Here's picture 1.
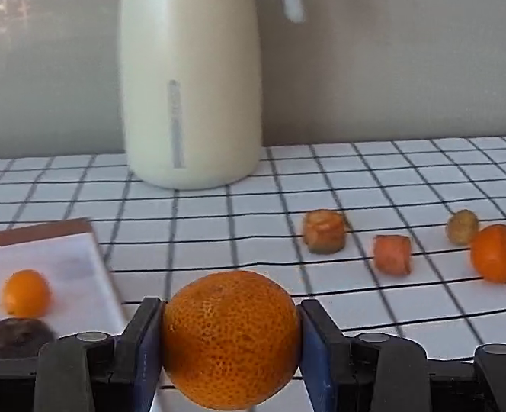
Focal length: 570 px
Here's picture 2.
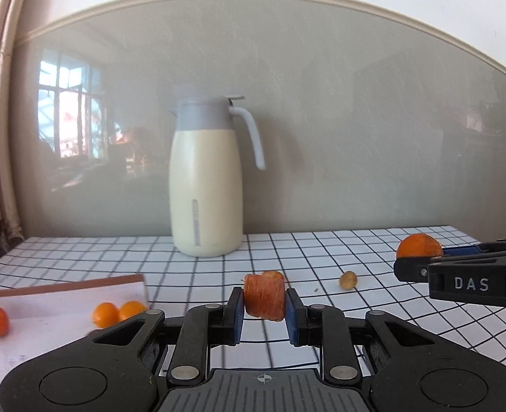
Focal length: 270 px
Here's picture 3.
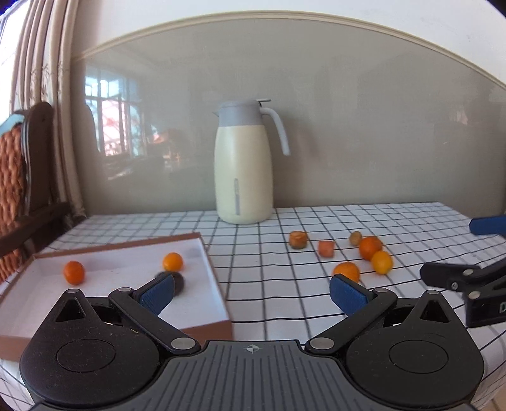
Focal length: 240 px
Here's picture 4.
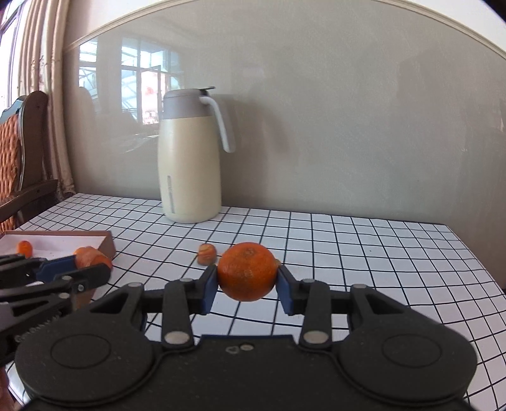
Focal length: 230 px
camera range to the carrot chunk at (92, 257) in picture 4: 16.6 centimetres
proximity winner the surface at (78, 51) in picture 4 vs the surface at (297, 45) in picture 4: the surface at (297, 45) in picture 4
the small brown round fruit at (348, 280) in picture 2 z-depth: 35.9 centimetres
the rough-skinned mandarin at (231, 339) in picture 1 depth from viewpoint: 12.9 centimetres
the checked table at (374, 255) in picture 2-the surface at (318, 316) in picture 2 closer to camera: the surface at (318, 316) in picture 2
